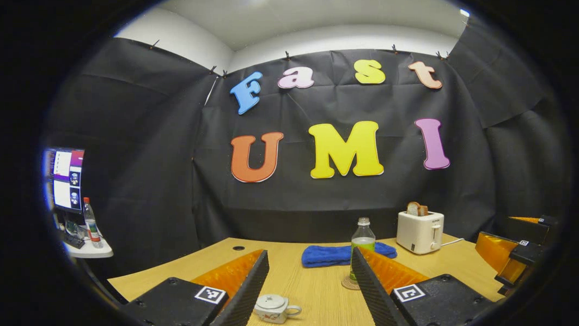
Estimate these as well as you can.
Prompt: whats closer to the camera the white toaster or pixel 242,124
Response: That's the white toaster.

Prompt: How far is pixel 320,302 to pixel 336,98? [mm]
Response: The distance is about 993 mm.

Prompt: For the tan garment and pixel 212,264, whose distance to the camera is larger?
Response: I can't answer that: there isn't a tan garment in the photo.

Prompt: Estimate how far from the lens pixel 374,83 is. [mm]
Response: Depth: 826 mm.

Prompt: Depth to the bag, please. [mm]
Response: I can't spot any bag.

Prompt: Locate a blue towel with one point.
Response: 330,255

